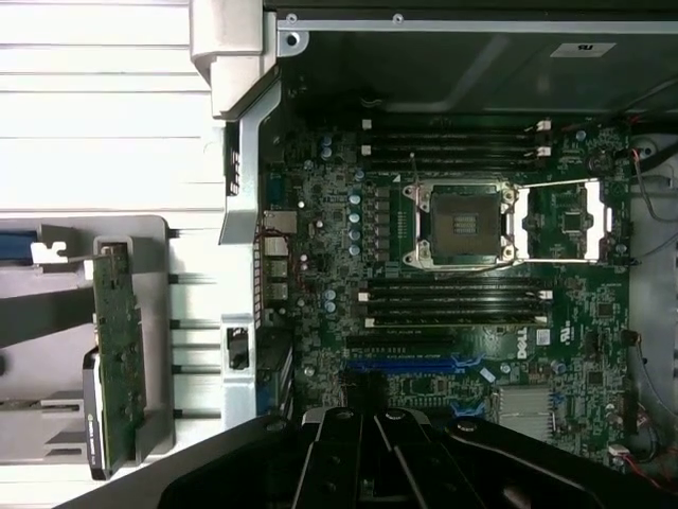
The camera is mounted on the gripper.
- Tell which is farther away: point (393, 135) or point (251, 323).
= point (393, 135)
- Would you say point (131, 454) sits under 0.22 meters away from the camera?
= No.
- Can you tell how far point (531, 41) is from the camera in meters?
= 0.218
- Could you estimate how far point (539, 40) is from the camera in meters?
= 0.216
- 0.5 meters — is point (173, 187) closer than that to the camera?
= Yes.
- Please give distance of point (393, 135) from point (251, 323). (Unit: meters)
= 0.213
